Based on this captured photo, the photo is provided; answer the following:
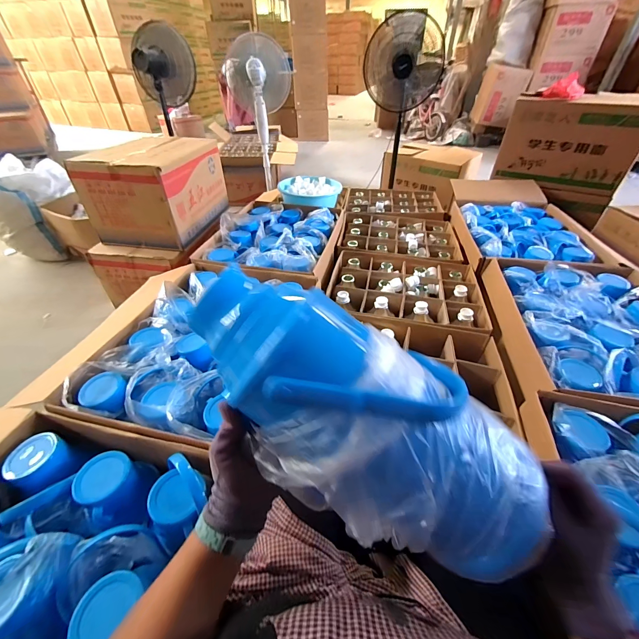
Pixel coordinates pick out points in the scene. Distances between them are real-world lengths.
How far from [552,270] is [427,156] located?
178.8 cm

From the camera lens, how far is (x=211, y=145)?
62.56 inches

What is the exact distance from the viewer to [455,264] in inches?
53.04

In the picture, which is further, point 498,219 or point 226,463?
point 498,219

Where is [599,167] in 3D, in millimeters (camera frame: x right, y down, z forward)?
(1597, -865, 1712)

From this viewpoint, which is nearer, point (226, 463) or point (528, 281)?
point (226, 463)

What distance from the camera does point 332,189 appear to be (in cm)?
178.0

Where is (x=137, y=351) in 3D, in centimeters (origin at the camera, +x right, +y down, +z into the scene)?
(-50.0, 8.8, 82.3)

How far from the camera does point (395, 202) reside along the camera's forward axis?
1.953m

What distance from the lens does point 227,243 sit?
135.3 centimetres

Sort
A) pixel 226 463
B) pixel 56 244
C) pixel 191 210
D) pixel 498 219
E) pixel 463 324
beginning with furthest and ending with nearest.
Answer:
pixel 56 244 → pixel 498 219 → pixel 191 210 → pixel 463 324 → pixel 226 463

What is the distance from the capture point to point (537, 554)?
0.273m

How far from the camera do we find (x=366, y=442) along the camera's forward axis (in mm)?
256

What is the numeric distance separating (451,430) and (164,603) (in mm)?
325

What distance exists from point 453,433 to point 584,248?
4.937 ft

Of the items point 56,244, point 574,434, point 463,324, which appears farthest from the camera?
point 56,244

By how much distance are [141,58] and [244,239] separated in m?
1.535

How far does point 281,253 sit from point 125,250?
0.776 metres

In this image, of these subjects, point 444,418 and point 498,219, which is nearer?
point 444,418

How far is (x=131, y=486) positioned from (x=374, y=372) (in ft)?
2.173

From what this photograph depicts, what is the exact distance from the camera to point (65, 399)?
0.728 meters

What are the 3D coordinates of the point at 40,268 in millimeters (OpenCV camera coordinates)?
(-1703, -310, 1829)

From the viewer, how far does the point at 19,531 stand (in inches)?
23.12
